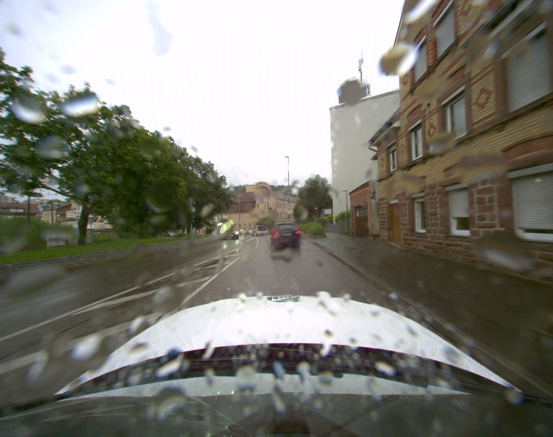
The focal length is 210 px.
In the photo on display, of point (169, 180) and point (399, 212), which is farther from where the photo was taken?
point (169, 180)

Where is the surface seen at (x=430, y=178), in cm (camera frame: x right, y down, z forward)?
(550, -141, 757)

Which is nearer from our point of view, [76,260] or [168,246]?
[76,260]

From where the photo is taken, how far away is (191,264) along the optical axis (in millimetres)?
7543

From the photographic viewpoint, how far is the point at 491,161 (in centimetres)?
530

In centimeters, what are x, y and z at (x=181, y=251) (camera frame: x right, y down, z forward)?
(-554, 189, 1162)

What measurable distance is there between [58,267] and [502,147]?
43.2 ft

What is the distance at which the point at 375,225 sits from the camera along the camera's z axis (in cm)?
1310

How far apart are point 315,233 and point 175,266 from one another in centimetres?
1252

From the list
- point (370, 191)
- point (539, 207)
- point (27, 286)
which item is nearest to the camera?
point (539, 207)

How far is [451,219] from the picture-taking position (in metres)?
6.83

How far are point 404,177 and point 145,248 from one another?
13252mm

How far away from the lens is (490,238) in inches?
209

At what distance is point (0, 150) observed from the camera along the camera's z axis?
7717 millimetres

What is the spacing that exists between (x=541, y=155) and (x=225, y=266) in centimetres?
815

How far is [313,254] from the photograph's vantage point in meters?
9.18

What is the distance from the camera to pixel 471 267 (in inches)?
214

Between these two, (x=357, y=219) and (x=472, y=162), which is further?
(x=357, y=219)

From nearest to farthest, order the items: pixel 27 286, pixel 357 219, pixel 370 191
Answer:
pixel 27 286
pixel 370 191
pixel 357 219

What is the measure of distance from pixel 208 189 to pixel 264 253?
23.8m

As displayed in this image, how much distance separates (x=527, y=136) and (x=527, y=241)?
88.8 inches

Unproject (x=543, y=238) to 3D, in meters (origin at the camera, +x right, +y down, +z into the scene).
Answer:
(5.56, 0.44, 4.37)

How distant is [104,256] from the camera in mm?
8540
